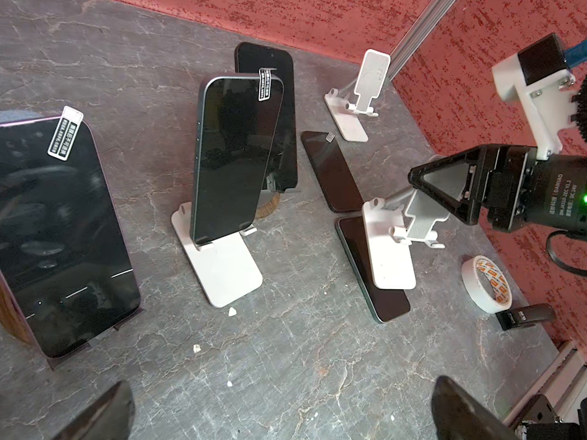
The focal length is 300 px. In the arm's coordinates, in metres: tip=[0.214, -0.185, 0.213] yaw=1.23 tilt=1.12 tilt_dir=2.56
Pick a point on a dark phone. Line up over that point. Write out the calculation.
Dark phone: pixel (34, 200)
Where the gripper would land: (168, 427)
Error right in the image ≈ -0.116 m
Error up in the image ≈ 0.102 m
Image right, in the arm's axes = (cos(yaw), sin(yaw)) = (cos(1.23), sin(1.23)) = (0.334, 0.942)
Image up, in the arm's axes = (-sin(yaw), cos(yaw)) = (-0.942, 0.334)
Move = error right · image right + error up · image up = -0.116 · (0.334, 0.942) + 0.102 · (-0.942, 0.334) = (-0.135, -0.075) m
New position = tip + move = (0.214, -0.185) + (-0.135, -0.075) = (0.079, -0.260) m
Distance to move = √((-0.135)² + (-0.075)²) = 0.154 m
Lined up before the move (within 0.02 m)? 0.154 ≥ 0.02, so no
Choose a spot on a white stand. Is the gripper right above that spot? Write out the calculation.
White stand: pixel (222, 261)
Where the gripper would land: (168, 427)
Error right in the image ≈ 0.027 m
Error up in the image ≈ 0.143 m
Image right, in the arm's axes = (cos(yaw), sin(yaw)) = (cos(1.23), sin(1.23)) = (0.334, 0.942)
Image up, in the arm's axes = (-sin(yaw), cos(yaw)) = (-0.942, 0.334)
Move = error right · image right + error up · image up = 0.027 · (0.334, 0.942) + 0.143 · (-0.942, 0.334) = (-0.126, 0.073) m
New position = tip + move = (0.214, -0.185) + (-0.126, 0.073) = (0.088, -0.112) m
Distance to move = √((-0.126)² + 0.073²) = 0.146 m
Lined up (within 0.02 m)? 0.146 ≥ 0.02, so no
